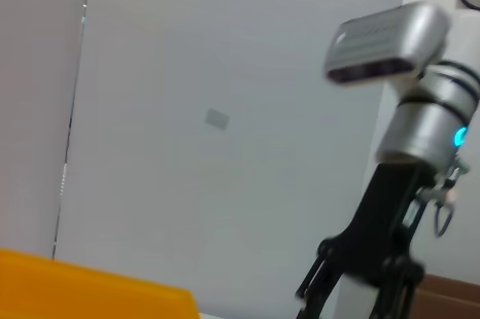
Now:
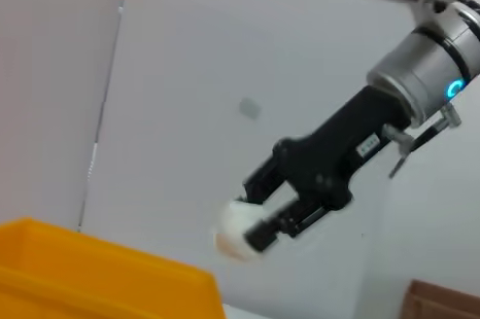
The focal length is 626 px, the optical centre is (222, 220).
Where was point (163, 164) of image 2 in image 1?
[133, 178]
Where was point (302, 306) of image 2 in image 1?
[282, 309]
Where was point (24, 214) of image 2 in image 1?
out of view
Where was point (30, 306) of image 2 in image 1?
out of view
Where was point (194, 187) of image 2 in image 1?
[166, 200]
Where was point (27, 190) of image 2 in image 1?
out of view
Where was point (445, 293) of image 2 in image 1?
[425, 279]
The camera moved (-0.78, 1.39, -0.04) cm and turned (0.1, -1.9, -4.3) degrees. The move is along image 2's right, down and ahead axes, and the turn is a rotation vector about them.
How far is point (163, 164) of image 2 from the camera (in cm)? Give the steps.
In image 1: (133, 178)
Lens distortion: small
Without the rotation = (133, 178) rotated by (-0.1, 1.9, 4.3) degrees = (157, 174)
Disparity in y = 174 - 164 = 10 px
Pixels from centre = 174 - 220 = -46 px
Depth = (focal length × move down - pixels from centre × move ahead) / disparity = (626 × 1.39 - (-46) × (-0.04)) / 10 = (870.14 - 1.84) / 10 = 868.3 / 10 = 86.8 cm
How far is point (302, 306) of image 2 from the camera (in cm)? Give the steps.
In image 1: (282, 309)
Lens distortion: small
Without the rotation = (282, 309) rotated by (-0.1, 1.9, 4.3) degrees = (296, 315)
Disparity in y = 315 - 306 = 9 px, too small to triangulate
Depth by eye ≈ 86.9 cm
